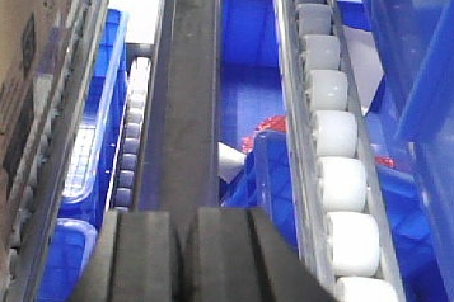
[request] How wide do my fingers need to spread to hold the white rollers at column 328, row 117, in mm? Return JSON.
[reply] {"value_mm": 24}
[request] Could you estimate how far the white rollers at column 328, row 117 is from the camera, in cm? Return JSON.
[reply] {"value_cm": 37.3}
